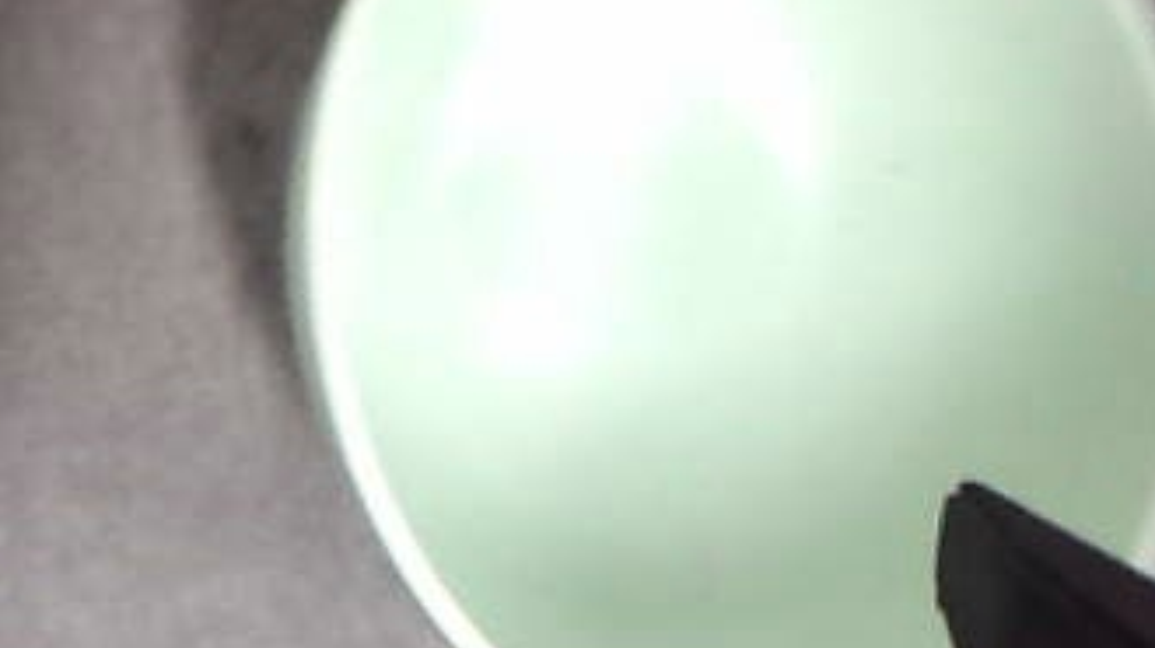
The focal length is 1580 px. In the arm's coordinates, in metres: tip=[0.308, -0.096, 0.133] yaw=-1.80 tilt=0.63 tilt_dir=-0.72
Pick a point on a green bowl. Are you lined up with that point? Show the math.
Green bowl: at (757, 190)
Spot straight below the gripper: (116, 504)
Gap right in the picture ≈ 0.108 m
Gap up in the picture ≈ 0.050 m
Picture right, in the arm's axes = (cos(yaw), sin(yaw)) = (cos(-1.80), sin(-1.80)) = (-0.227, -0.974)
Picture up, in the arm's axes = (-sin(yaw), cos(yaw)) = (0.974, -0.227)
Move = gap right × picture right + gap up × picture up = 0.108 × (-0.227, -0.974) + 0.050 × (0.974, -0.227) = (0.024, -0.117) m
New position = tip + move = (0.308, -0.096) + (0.024, -0.117) = (0.332, -0.213) m
Length of the move = √(0.024² + (-0.117)²) = 0.119 m
Lined up (within 0.02 m)? 0.119 ≥ 0.02, so no
